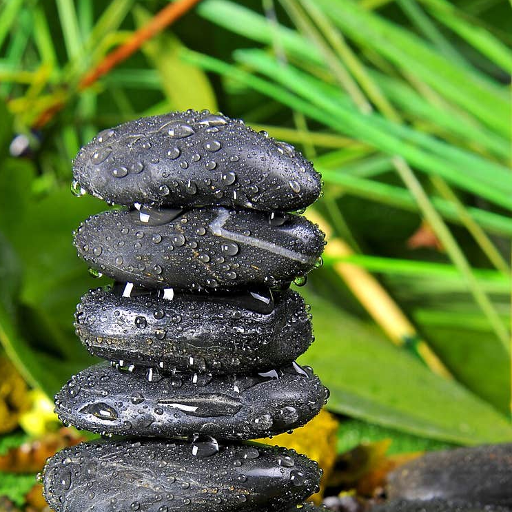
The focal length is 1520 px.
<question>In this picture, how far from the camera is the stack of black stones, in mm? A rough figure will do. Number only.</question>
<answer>316</answer>
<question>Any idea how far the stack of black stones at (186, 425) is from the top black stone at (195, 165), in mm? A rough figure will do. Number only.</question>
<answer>53</answer>
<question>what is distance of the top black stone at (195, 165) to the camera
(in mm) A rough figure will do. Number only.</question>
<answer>305</answer>
